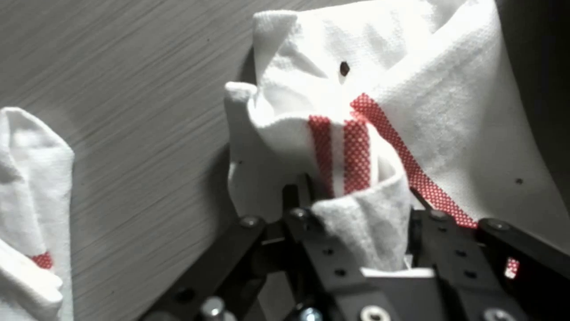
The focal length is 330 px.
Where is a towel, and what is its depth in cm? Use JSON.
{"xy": [380, 110], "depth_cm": 15.6}
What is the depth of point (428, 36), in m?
0.17
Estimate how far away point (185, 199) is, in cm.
19.5
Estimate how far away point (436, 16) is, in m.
0.17
